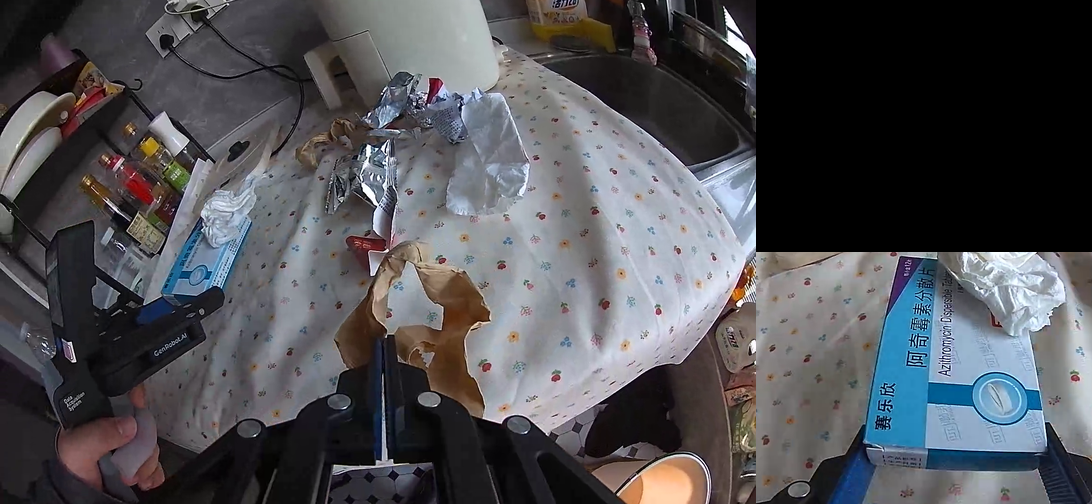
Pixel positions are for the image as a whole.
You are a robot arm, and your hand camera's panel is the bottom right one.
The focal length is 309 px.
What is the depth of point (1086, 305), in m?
0.22
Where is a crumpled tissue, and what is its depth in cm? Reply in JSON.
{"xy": [1000, 271], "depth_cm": 13.0}
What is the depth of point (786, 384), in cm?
21.3
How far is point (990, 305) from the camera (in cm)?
12.6
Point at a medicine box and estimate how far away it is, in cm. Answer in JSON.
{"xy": [955, 376], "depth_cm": 11.3}
